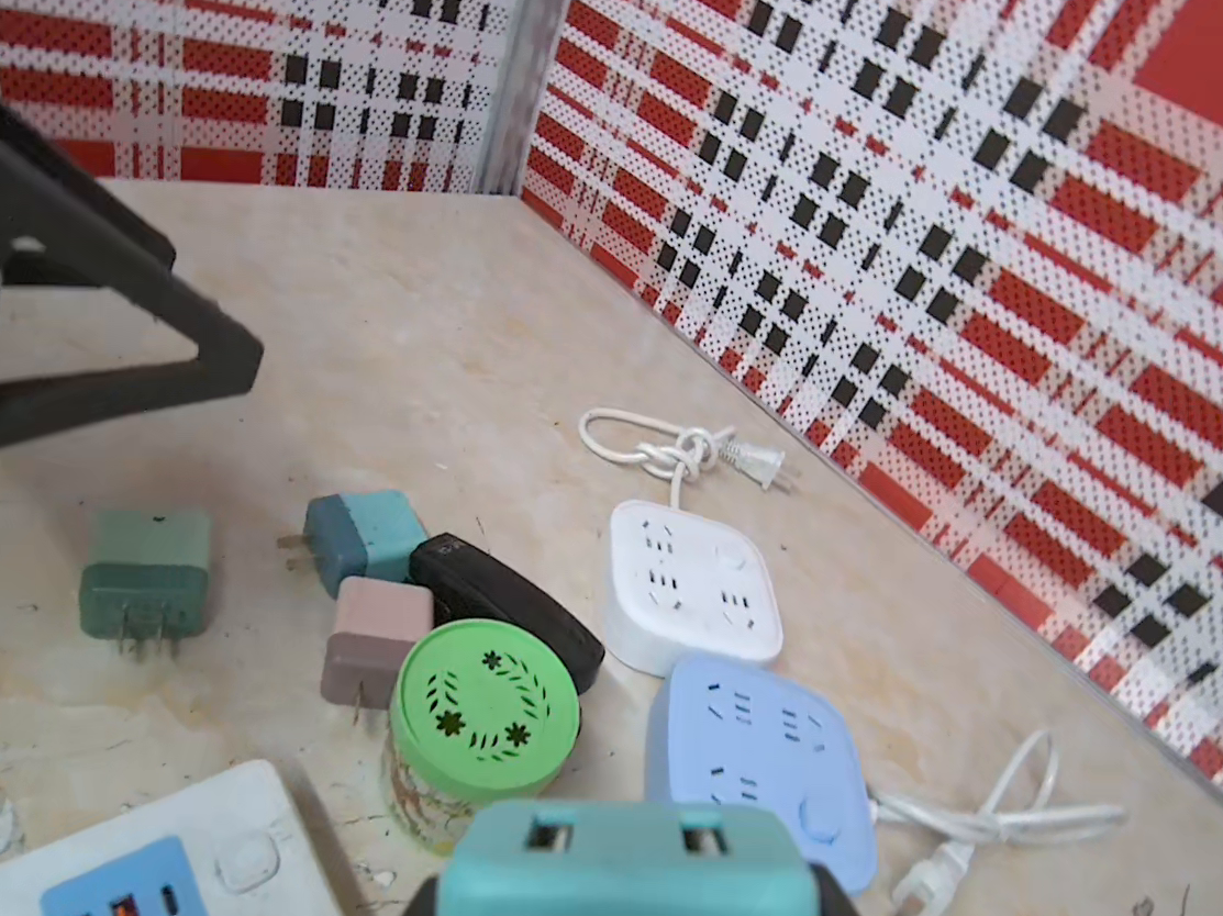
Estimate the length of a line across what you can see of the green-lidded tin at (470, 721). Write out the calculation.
Physical span ≈ 7.3 cm
Edges: (386, 776), (562, 663)
Span in pixels = √((562 − 386)² + (776 − 663)²) = 209 px
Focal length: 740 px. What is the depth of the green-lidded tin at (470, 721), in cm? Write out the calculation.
Depth = focal length × physical span / span in pixels = 740 × 7.3 / 209 = 25.8 cm
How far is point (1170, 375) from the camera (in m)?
0.499
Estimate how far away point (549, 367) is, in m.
0.558
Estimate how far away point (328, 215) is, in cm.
59.6
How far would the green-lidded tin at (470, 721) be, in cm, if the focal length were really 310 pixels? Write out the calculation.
Depth = focal length × physical span / span in pixels = 310 × 7.3 / 209 = 10.8 cm
